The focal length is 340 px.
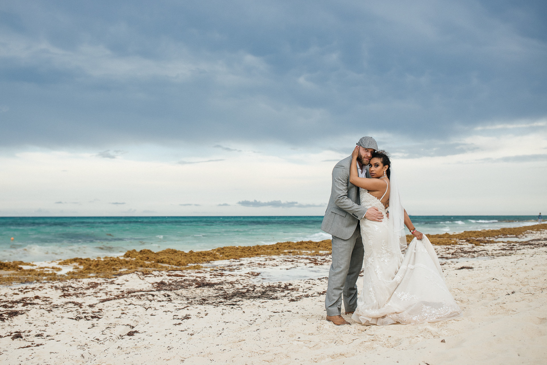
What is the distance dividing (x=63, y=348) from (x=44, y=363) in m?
0.41

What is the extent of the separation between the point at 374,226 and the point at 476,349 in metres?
1.36

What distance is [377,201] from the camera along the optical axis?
357 centimetres

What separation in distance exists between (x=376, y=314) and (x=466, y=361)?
106 cm

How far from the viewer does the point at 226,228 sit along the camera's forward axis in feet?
98.9

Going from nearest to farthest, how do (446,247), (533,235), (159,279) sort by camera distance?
(159,279) < (446,247) < (533,235)

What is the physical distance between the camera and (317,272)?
26.1ft

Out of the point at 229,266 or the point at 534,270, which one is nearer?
the point at 534,270

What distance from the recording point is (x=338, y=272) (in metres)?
3.62

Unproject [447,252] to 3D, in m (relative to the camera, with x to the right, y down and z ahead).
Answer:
(5.41, 2.19, 10.54)

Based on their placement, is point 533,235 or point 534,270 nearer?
point 534,270

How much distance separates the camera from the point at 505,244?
41.7 ft

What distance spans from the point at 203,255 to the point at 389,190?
8.49 metres

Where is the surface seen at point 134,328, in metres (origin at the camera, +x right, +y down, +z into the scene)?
(-1.75, 1.83, 4.23)

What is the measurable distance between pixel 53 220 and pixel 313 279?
5709 centimetres

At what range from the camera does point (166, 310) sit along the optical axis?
497 centimetres

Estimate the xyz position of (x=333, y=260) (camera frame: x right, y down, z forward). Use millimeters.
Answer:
(662, 863, 3730)

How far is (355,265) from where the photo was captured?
3875 millimetres

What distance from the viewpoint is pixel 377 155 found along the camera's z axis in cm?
360

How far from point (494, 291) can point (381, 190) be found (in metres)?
2.22

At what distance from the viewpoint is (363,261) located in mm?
3873

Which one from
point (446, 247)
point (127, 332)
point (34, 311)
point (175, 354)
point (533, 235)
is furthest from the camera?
point (533, 235)
